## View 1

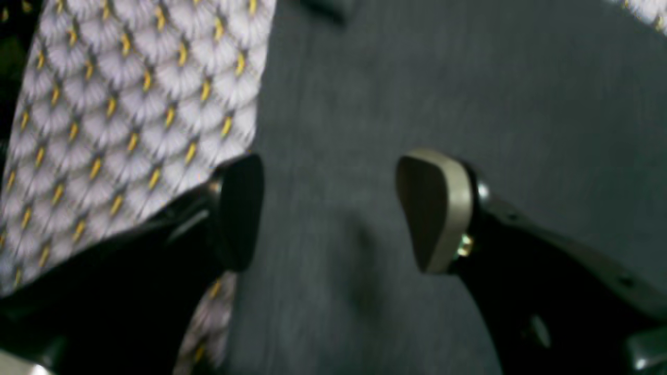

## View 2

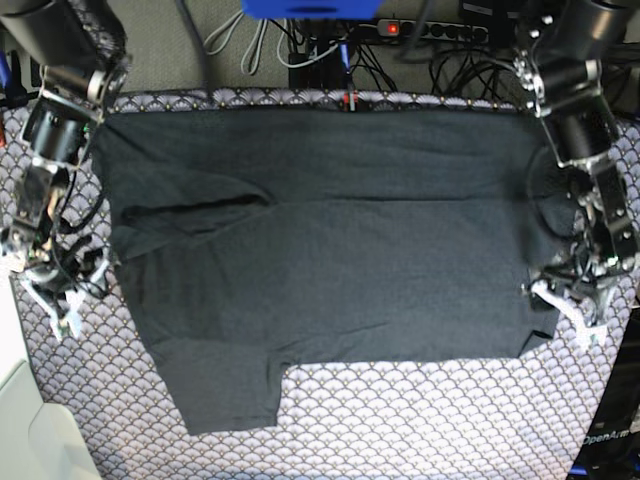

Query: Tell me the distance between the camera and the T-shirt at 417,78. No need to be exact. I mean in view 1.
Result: The camera is 180 mm from the T-shirt at 417,78.
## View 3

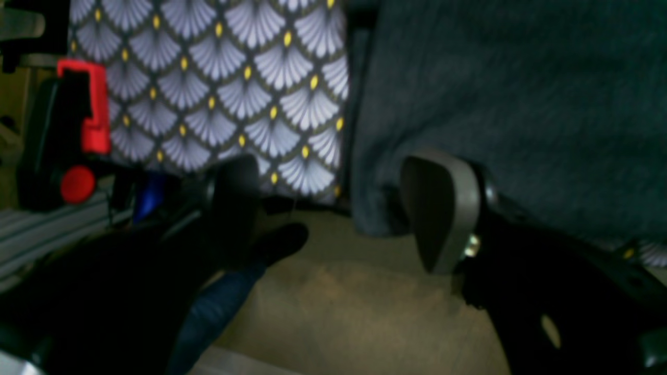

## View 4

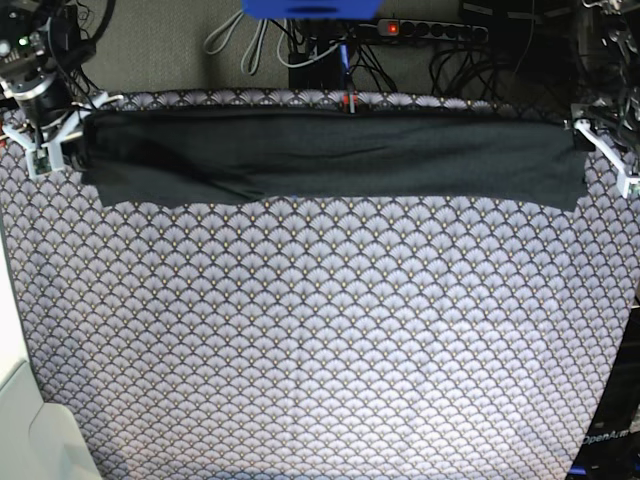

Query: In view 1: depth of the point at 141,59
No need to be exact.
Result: That's 185 mm.
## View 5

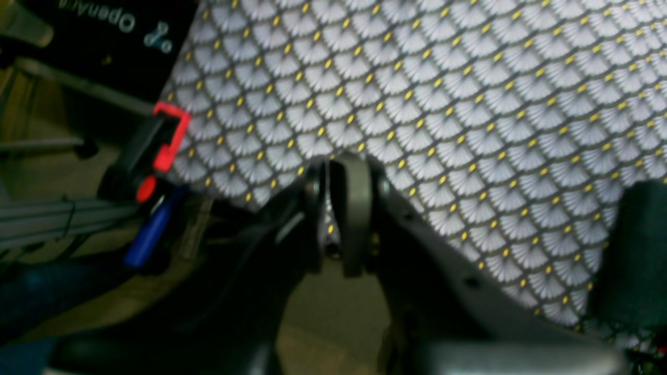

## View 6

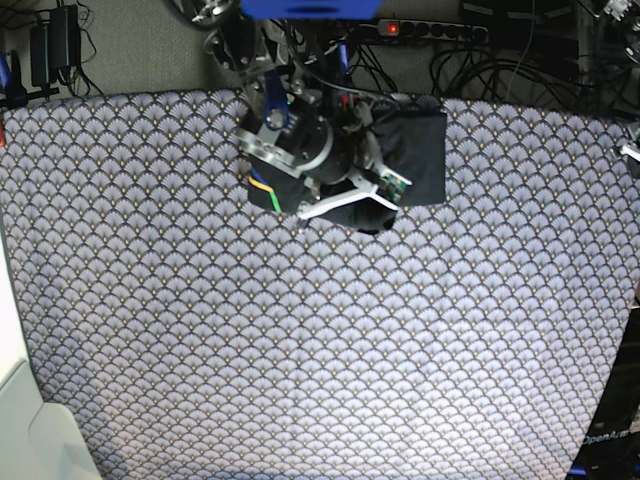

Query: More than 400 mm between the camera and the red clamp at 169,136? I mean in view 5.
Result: no
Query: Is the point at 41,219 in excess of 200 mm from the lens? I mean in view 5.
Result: yes
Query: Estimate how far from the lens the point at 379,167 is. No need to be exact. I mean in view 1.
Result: The point at 379,167 sits about 180 mm away.
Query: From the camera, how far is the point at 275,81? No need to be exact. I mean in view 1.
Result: The point at 275,81 sits about 183 mm away.
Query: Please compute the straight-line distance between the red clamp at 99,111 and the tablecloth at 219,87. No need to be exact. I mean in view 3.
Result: 81 mm or so.
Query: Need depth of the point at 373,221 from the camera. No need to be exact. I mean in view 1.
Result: That's 180 mm.
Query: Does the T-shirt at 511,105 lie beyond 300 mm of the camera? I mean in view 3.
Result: no
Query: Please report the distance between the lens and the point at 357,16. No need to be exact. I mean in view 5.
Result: Its depth is about 251 mm.
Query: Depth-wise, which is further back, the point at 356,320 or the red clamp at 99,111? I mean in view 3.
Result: It's the point at 356,320.
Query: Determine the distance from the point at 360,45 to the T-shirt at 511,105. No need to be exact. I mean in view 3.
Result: roughly 79 mm
